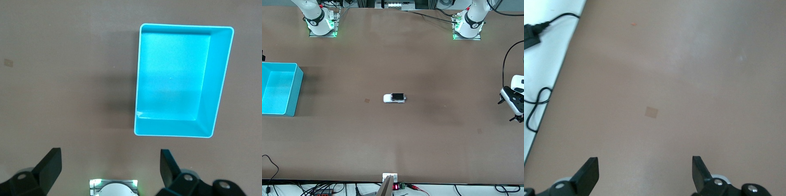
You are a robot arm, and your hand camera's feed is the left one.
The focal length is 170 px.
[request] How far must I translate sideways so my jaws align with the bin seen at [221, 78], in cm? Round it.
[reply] 29 centimetres to the right.
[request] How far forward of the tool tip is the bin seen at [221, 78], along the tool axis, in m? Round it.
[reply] Approx. 0.31 metres.
